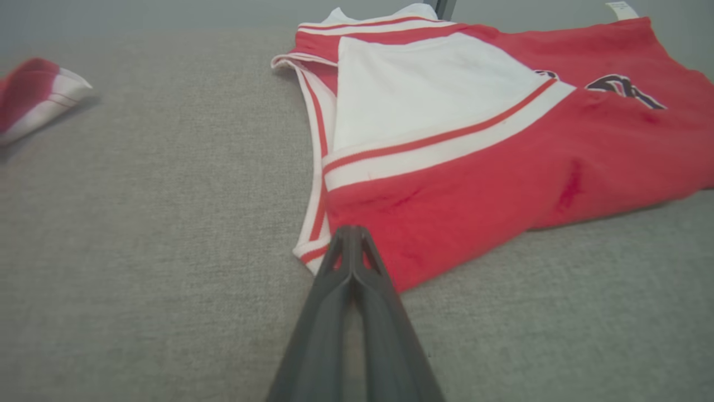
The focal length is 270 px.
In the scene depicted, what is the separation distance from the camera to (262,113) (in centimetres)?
15.9

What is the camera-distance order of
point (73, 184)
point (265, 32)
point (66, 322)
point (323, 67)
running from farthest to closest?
point (265, 32), point (323, 67), point (73, 184), point (66, 322)

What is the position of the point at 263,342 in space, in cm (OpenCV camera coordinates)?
(-3.1, 4.4, 9.1)

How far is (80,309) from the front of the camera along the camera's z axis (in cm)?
9.0

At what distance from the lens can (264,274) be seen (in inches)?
4.07

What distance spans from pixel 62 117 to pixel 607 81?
1.170 ft

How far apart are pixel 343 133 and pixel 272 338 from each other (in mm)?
96

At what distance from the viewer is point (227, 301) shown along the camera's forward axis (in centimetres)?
9.7

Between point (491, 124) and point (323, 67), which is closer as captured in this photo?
point (491, 124)

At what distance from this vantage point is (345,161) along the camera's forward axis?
118 mm

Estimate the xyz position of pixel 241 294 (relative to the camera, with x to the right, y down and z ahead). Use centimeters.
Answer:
(-4.2, 3.0, 9.8)

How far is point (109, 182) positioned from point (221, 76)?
102 millimetres

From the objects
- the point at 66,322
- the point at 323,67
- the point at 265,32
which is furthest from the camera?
the point at 265,32

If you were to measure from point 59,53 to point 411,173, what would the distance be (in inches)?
11.32

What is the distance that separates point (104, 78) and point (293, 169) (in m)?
0.158

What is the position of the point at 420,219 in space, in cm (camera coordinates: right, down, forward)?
(2.7, 0.3, 11.7)

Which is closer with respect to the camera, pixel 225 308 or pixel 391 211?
pixel 225 308

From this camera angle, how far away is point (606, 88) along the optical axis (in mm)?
185

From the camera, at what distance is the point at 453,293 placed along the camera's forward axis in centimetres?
10.6

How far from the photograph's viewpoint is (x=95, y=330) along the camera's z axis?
0.088 metres

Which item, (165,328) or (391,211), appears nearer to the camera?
(165,328)

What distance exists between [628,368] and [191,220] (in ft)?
0.594

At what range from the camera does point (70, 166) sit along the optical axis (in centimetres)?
12.6
